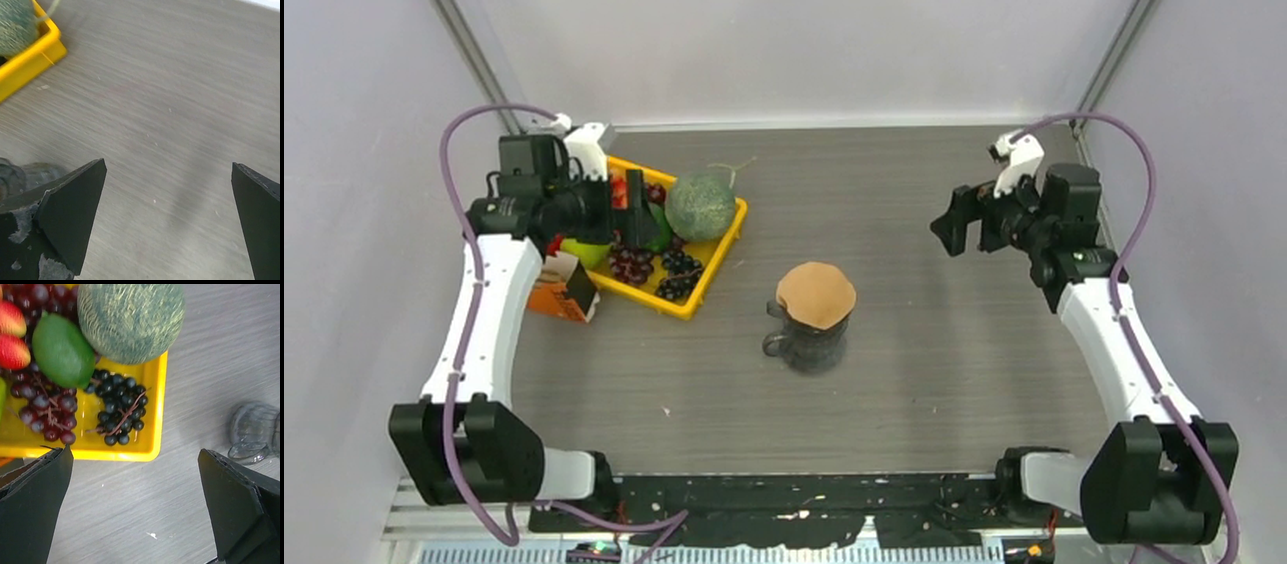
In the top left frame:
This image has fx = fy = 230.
The dripper located at (4,172) sits on which side of the fingers, left or right? left
how far forward must the claw go to be level with the dripper located at (4,172)
Give it in mm. Number only. 64
